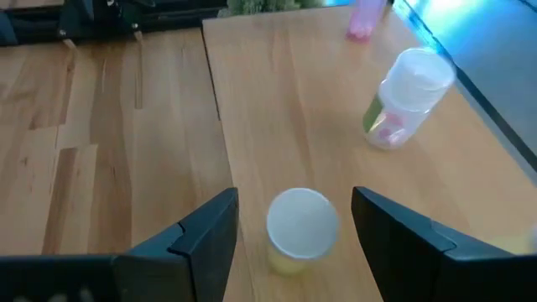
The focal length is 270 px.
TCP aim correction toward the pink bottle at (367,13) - 7.0 centimeters to the right and 8.6 centimeters up.
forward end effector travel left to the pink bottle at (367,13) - 16.5 centimeters.
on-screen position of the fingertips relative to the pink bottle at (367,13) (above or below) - Below.
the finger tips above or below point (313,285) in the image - Above.
